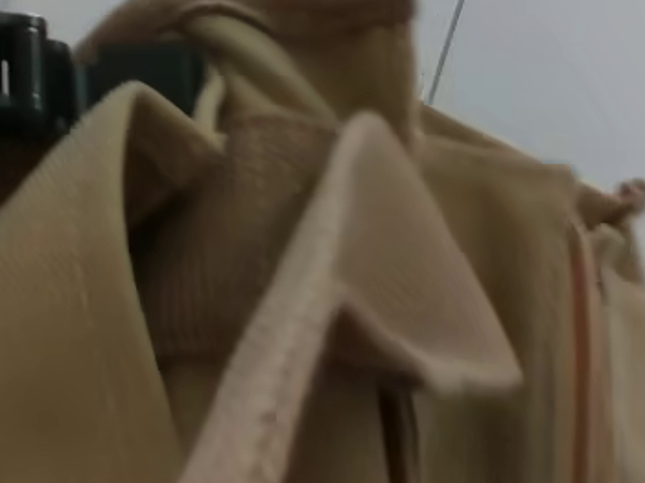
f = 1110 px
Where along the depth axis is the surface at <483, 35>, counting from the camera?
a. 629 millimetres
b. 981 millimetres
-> a. 629 millimetres
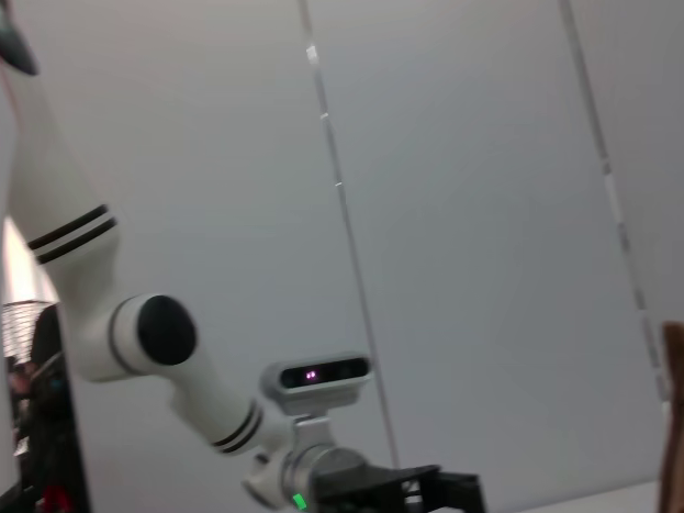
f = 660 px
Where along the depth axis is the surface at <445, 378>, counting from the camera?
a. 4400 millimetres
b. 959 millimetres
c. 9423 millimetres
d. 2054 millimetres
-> b. 959 millimetres
